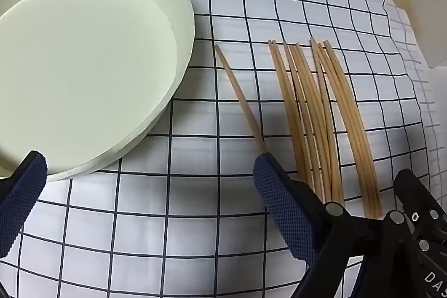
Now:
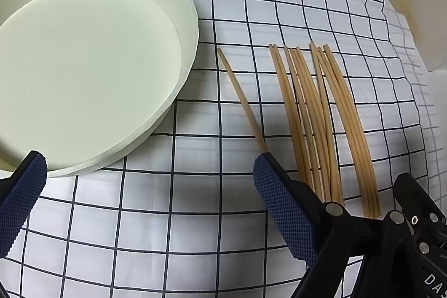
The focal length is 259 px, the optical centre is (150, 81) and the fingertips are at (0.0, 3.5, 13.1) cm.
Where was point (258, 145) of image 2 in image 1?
[257, 145]
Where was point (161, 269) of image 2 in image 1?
[158, 273]
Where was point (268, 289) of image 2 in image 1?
[267, 292]
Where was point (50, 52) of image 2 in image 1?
[43, 51]
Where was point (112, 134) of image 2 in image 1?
[108, 136]
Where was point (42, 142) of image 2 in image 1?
[36, 144]
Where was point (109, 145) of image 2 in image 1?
[105, 147]
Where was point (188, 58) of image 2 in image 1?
[185, 55]
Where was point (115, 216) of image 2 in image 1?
[110, 219]
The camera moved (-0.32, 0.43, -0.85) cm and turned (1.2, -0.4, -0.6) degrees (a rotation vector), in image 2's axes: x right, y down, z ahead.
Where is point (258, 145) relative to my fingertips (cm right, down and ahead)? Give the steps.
Match in image 1: (257, 145)
Lens distortion: too large to triangulate
Depth by eye: about 24.4 cm
Right of the camera: about 11.0 cm
Down from the camera: about 6.6 cm
From the fingertips = (right, down, depth) - fingertips = (11.0, 6.6, 24.4) - (0.0, 3.5, 13.1) = (11.0, 3.1, 11.3) cm
Between the fingers? no
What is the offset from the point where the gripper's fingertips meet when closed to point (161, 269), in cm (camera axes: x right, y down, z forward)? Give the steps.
Match in image 1: (158, 273)
Lens distortion: too large to triangulate
Depth by eye: about 18.7 cm
Right of the camera: about 1.0 cm
Down from the camera: about 16.9 cm
From the fingertips = (right, down, depth) - fingertips = (1.0, 16.9, 18.7) - (0.0, 3.5, 13.1) = (1.0, 13.4, 5.6) cm
Between the fingers? no
